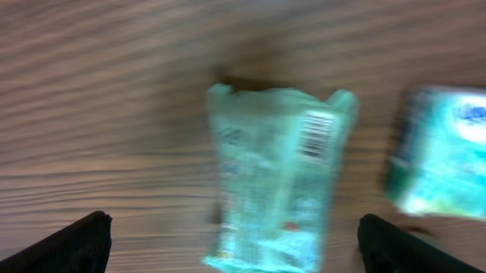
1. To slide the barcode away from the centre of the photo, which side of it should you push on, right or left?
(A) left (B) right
A
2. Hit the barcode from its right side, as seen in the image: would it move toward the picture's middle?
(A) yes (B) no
A
